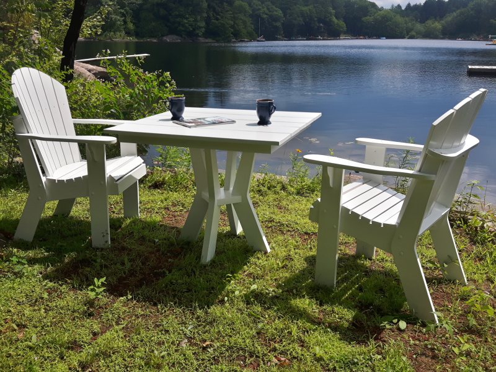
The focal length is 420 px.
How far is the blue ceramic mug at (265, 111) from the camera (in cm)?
241.8
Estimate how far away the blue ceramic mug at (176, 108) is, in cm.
256.2
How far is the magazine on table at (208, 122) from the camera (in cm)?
248.8
